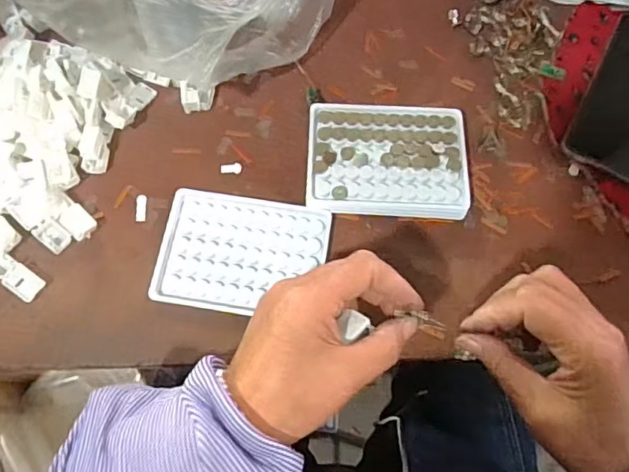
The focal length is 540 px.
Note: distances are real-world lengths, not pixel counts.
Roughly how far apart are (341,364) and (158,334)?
0.174 m

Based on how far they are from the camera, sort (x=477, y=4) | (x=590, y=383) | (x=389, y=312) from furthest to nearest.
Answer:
1. (x=477, y=4)
2. (x=389, y=312)
3. (x=590, y=383)

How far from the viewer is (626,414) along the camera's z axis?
309mm

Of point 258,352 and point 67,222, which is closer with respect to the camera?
point 258,352

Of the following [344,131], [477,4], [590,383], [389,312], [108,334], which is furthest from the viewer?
[477,4]

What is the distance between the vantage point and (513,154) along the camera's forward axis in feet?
1.580

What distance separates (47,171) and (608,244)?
0.464 metres

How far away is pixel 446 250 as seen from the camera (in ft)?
1.486

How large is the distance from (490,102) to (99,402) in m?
0.399

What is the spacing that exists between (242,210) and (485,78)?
260 millimetres

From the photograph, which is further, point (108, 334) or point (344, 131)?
point (344, 131)

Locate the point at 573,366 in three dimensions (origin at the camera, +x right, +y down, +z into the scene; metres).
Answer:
(0.141, 0.070, 0.308)

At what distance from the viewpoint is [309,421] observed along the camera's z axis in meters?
0.298

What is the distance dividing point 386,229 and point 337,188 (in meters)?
0.054

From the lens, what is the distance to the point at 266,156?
471 millimetres

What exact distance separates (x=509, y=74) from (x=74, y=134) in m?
0.395

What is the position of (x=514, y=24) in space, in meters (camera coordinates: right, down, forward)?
(0.191, -0.202, 0.510)

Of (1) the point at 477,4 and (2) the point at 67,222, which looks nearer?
(2) the point at 67,222

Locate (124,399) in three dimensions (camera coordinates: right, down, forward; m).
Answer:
(-0.113, 0.097, 0.328)

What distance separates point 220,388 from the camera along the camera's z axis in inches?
11.99

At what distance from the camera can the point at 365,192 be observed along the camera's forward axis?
44.3 cm

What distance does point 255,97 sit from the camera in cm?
49.5

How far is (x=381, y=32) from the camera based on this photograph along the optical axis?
1.724 feet
